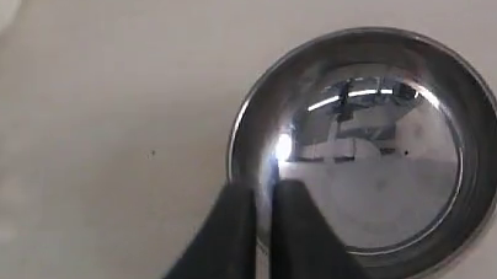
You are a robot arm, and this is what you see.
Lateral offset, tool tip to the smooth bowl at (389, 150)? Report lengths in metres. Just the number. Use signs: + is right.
0.073
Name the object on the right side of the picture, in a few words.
a shiny metal bowl
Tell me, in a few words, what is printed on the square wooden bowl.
The bowl is round and metal, with no visible print.
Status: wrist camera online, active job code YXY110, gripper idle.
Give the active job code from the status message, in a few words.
YXY110
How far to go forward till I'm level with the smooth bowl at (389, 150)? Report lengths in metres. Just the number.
0.198
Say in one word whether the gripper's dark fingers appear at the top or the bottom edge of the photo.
bottom
